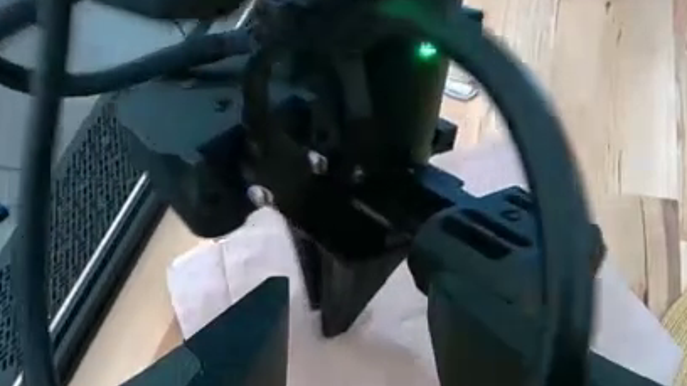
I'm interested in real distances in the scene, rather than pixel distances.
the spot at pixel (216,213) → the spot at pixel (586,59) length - 394 millimeters
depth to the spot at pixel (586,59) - 451 millimeters
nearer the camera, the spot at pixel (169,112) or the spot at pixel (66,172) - the spot at pixel (169,112)
